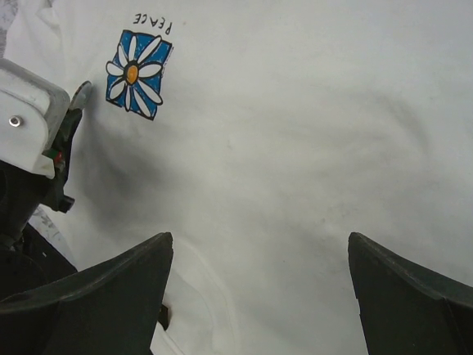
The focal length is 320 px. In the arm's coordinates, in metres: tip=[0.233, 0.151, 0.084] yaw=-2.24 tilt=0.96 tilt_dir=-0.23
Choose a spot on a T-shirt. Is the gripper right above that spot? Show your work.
T-shirt: pixel (260, 131)
Where the gripper would land: (316, 225)
Offset right in the picture ~ -0.040 m
Offset up in the picture ~ 0.064 m
Picture right, in the arm's axes = (cos(yaw), sin(yaw)) = (cos(-2.24), sin(-2.24)) = (-0.620, -0.784)
Picture up, in the arm's axes = (-sin(yaw), cos(yaw)) = (0.784, -0.620)
Move = offset right * picture right + offset up * picture up = -0.040 * (-0.620, -0.784) + 0.064 * (0.784, -0.620) = (0.075, -0.008) m
Target = tip + move = (0.233, 0.151) + (0.075, -0.008) = (0.308, 0.143) m
Distance to move = sqrt(0.075**2 + (-0.008)**2) = 0.075 m
Lined up (within 0.02 m)? 0.075 >= 0.02, so no
